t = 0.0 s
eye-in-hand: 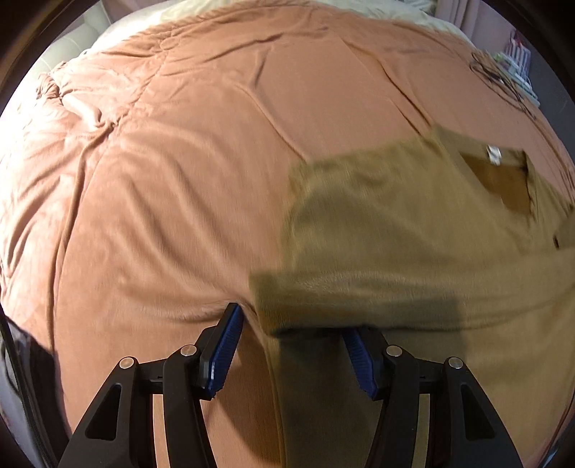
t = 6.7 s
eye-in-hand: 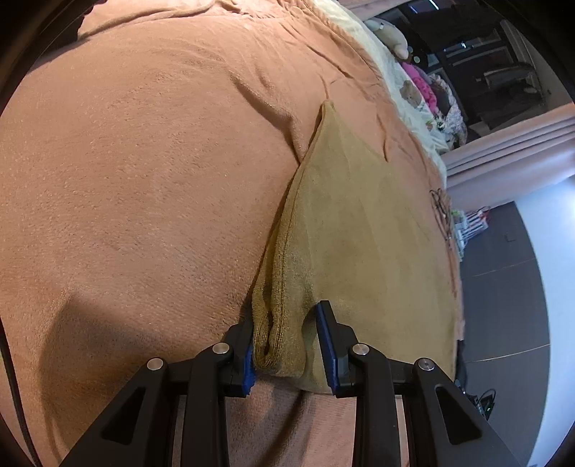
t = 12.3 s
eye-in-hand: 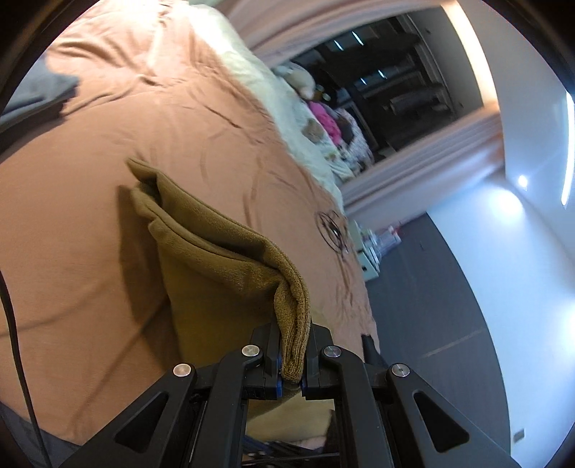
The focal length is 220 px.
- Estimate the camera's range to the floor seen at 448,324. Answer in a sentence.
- The camera's distance to the floor seen at 448,324 comes out to 1.26 meters.
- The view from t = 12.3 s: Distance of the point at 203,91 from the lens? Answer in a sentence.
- The camera is separated from the point at 203,91 by 0.60 meters.
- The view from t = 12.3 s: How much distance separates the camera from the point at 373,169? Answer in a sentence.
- The point at 373,169 sits 1.66 meters from the camera.
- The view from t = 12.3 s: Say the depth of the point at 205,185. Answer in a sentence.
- Seen from the camera, the point at 205,185 lies at a depth of 0.43 meters.
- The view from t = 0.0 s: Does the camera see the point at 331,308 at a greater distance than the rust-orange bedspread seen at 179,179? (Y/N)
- N
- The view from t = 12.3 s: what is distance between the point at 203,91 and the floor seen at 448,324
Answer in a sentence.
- Going straight from the point at 203,91 to the floor seen at 448,324 covers 1.98 meters.
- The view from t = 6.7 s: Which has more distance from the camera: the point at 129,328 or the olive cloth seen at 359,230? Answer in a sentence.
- Between the olive cloth seen at 359,230 and the point at 129,328, the greater distance from the camera belongs to the olive cloth seen at 359,230.
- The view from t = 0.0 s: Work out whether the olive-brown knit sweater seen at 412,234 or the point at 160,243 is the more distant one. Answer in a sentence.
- Of the olive-brown knit sweater seen at 412,234 and the point at 160,243, the more remote from the camera is the point at 160,243.
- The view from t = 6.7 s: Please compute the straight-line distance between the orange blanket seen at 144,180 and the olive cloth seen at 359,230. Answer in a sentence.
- The direct distance between the orange blanket seen at 144,180 and the olive cloth seen at 359,230 works out to 0.19 meters.
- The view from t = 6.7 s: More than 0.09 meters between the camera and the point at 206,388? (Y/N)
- N
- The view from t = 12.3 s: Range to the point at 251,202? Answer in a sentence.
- The distance between the lens and the point at 251,202 is 0.56 meters.
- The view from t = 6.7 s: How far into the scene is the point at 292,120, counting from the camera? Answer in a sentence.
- The camera is separated from the point at 292,120 by 0.21 meters.
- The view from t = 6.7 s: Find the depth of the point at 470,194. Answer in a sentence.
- The point at 470,194 appears at a camera distance of 1.31 meters.
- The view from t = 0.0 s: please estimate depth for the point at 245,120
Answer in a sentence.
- The photo places the point at 245,120 at a depth of 0.19 meters.
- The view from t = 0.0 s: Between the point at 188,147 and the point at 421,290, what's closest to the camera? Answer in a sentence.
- Of the point at 421,290 and the point at 188,147, the one nearer the lens is the point at 421,290.
